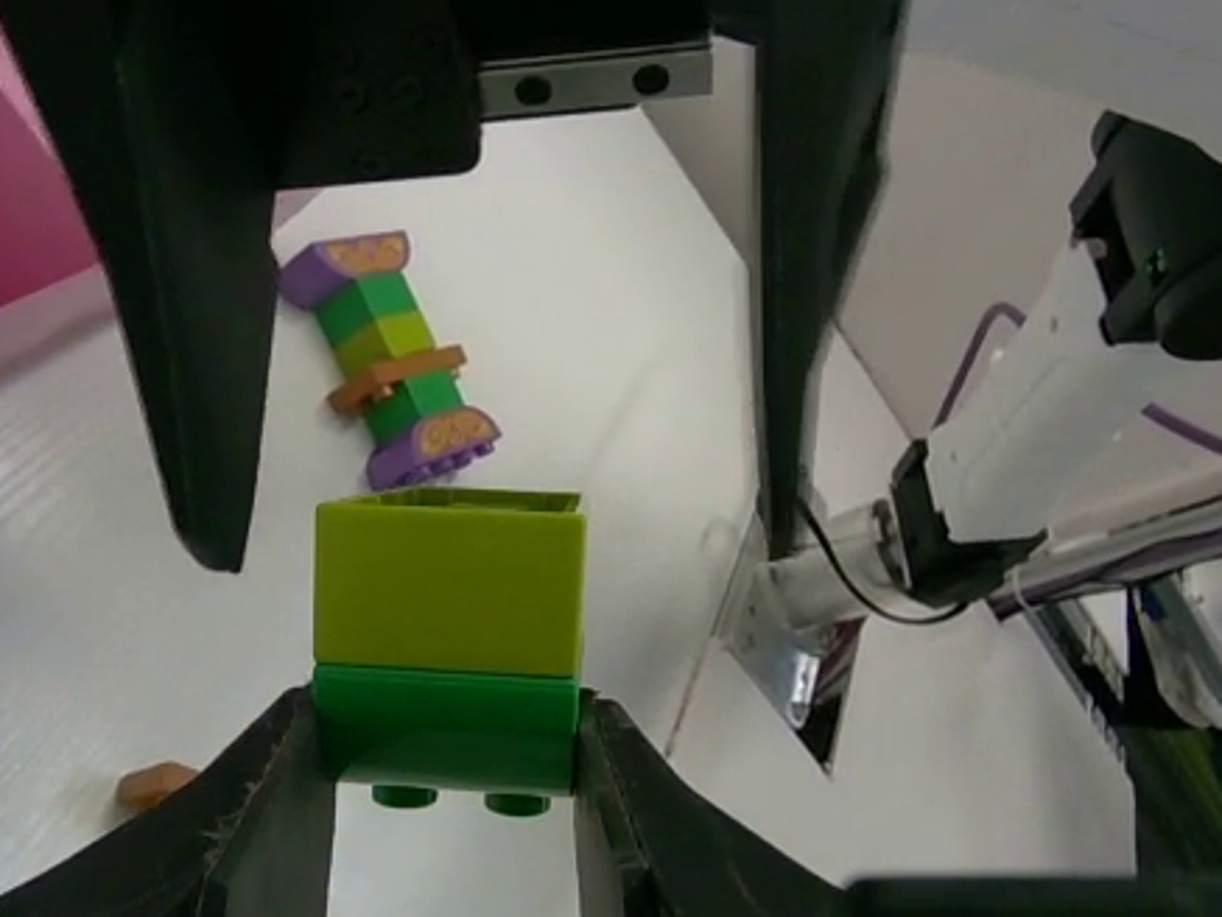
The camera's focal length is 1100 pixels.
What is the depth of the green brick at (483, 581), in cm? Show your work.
Physical size ≈ 3.2 cm
Edges: (317, 574), (582, 586)
Size in pixels = √((582 - 317)² + (586 - 574)²) = 265 px
Distance = focal length · physical size / size in pixels = 1100 · 3.2 / 265 = 13.3 cm
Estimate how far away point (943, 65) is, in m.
0.77
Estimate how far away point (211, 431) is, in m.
0.15
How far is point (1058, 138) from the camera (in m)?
0.77
